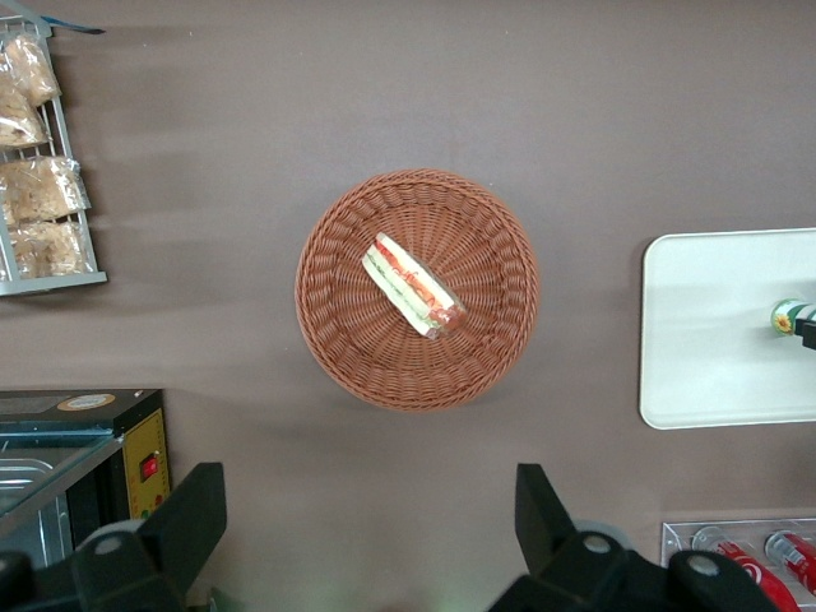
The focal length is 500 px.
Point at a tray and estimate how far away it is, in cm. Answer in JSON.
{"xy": [714, 332], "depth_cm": 63.6}
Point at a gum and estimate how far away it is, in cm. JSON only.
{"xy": [788, 316], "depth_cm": 60.6}
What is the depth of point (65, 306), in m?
0.617
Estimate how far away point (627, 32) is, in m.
0.579
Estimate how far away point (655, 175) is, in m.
0.605
